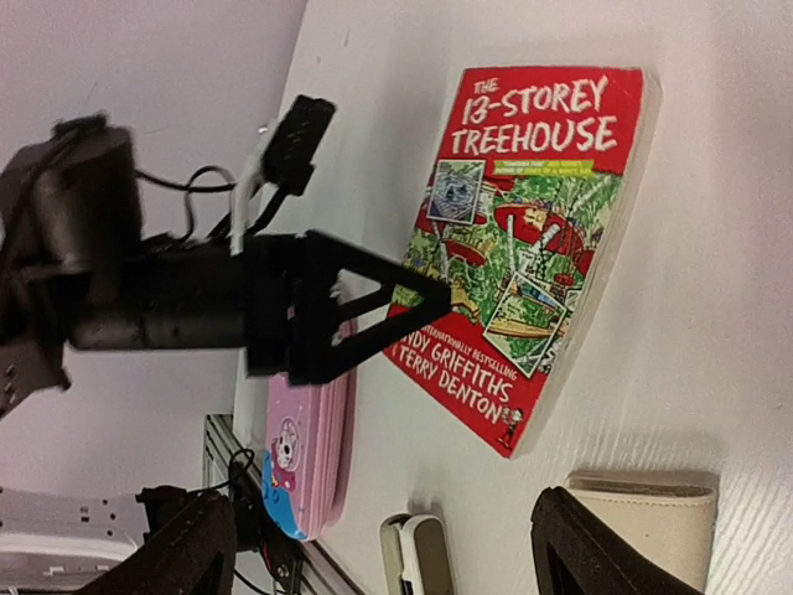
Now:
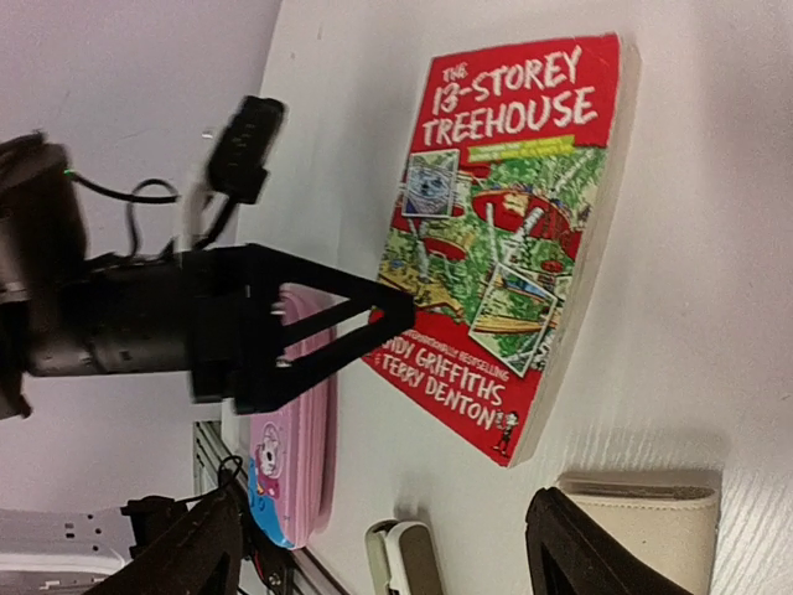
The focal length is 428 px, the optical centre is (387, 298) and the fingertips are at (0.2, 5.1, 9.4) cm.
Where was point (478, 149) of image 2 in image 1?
[504, 163]
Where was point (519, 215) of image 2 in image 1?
[538, 229]
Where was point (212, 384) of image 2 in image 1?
[266, 360]
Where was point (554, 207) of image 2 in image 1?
[570, 225]
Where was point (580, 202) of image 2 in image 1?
[594, 224]
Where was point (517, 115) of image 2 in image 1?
[542, 135]
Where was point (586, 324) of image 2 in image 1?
[591, 334]
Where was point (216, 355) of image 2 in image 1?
[270, 332]
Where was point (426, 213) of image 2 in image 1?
[450, 218]
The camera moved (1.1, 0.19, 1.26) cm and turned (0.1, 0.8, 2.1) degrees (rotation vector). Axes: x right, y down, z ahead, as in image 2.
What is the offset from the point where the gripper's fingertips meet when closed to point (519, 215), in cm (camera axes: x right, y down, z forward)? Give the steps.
Same point in image 1: (538, 229)
Lens distortion: too large to triangulate
Estimated depth ≈ 17.7 cm
Right of the camera ≈ 5.7 cm
Down from the camera ≈ -3.6 cm
Offset = (right, down, depth) − fingertips = (5.7, -3.6, 17.7) − (0.2, 5.1, 9.4) = (5.5, -8.7, 8.3) cm
Between the fingers? no
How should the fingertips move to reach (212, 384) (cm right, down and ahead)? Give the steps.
Same point in image 1: (266, 360)
Lens distortion: too large to triangulate
Estimated depth ≈ 15.8 cm
Right of the camera ≈ -7.0 cm
Down from the camera ≈ 3.4 cm
Offset = (right, down, depth) − fingertips = (-7.0, 3.4, 15.8) − (0.2, 5.1, 9.4) = (-7.2, -1.7, 6.4) cm
Between the fingers? no
